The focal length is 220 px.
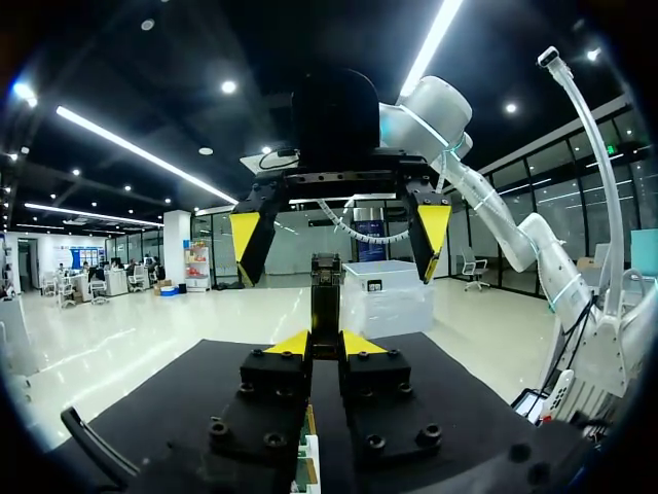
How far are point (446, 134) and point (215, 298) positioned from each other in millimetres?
5155

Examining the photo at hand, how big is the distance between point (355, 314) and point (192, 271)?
4741 mm

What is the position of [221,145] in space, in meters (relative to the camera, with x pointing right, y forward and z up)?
(-1.711, 2.776, 1.637)

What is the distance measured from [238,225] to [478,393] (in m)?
0.44

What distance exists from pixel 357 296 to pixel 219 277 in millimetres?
4385

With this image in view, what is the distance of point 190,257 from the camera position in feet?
16.64

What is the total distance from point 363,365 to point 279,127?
317.3 cm

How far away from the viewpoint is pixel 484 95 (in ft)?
5.30

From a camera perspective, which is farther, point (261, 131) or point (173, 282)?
point (173, 282)

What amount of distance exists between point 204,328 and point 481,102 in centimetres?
486.5

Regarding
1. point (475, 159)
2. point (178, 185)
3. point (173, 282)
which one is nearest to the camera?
point (475, 159)

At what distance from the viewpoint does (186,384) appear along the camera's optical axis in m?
0.31

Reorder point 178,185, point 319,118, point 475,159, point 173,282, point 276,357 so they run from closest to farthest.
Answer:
point 276,357 → point 319,118 → point 475,159 → point 178,185 → point 173,282

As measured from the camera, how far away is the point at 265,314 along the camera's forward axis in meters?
3.38

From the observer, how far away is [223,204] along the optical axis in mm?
5660

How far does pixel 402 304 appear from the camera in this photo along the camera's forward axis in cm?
231.9

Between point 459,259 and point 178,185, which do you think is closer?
point 178,185

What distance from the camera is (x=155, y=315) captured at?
2.82 metres

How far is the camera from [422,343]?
0.53 meters

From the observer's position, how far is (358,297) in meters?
2.52

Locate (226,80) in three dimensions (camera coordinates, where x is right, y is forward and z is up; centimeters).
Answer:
(-107.0, 150.5, 173.7)

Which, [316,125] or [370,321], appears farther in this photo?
[370,321]

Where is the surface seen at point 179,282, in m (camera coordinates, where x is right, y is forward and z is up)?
(-4.123, 4.787, -0.861)
